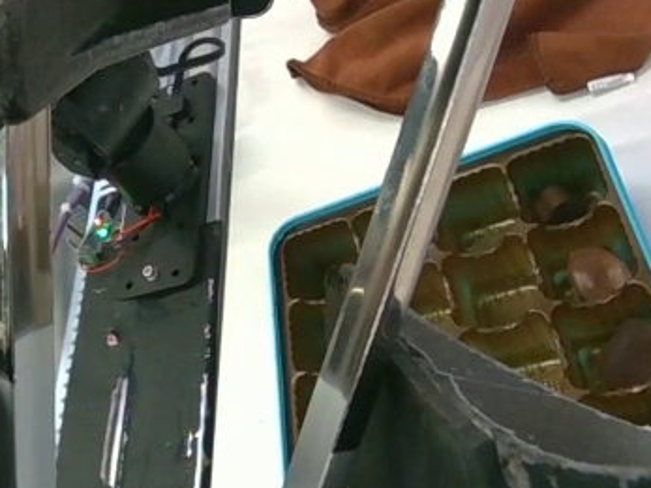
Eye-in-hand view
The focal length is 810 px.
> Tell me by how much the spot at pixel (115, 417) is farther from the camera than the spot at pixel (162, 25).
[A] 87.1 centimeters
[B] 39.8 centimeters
[B] 39.8 centimeters
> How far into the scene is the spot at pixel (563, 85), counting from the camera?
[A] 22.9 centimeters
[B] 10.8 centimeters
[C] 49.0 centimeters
[C] 49.0 centimeters
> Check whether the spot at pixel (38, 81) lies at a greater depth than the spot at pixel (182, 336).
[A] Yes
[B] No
[B] No
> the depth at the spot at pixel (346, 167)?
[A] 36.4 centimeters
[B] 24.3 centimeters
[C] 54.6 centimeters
[C] 54.6 centimeters
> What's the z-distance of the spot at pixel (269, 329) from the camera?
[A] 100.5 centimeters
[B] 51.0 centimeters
[B] 51.0 centimeters
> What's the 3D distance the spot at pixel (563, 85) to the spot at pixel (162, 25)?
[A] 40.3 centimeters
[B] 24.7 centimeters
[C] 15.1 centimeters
[A] 40.3 centimeters
